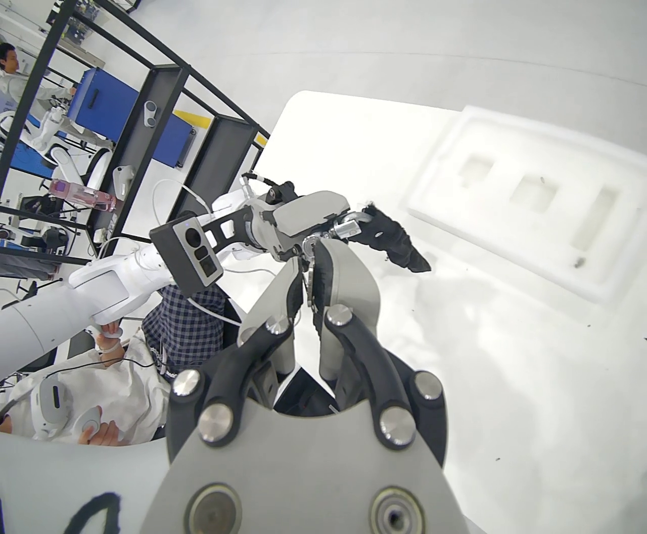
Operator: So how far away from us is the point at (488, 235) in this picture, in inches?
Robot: ~14.3 inches
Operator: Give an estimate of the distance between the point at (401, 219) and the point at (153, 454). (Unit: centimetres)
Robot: ~54.9 centimetres
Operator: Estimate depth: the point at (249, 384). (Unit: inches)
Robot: ~2.7 inches
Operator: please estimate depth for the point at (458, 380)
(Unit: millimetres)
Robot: ~380 millimetres
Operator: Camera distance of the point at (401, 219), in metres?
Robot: ~0.471 metres
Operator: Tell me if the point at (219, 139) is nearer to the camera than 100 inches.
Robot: yes
